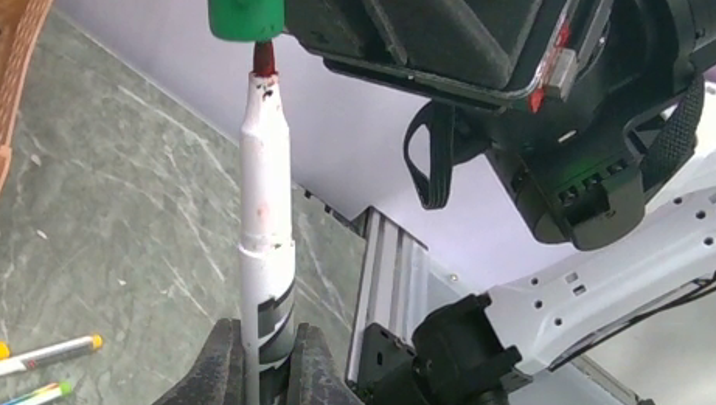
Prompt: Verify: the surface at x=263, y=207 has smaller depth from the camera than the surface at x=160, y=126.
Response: Yes

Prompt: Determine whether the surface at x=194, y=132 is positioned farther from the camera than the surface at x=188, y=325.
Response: Yes

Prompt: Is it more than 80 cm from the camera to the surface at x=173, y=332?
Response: No

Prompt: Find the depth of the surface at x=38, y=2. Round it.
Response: The camera is separated from the surface at x=38, y=2 by 51 cm.

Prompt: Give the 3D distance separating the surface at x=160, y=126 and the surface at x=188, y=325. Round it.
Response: The surface at x=188, y=325 lies at a distance from the surface at x=160, y=126 of about 23 cm.

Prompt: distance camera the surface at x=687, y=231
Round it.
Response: The picture puts the surface at x=687, y=231 at a depth of 46 cm.

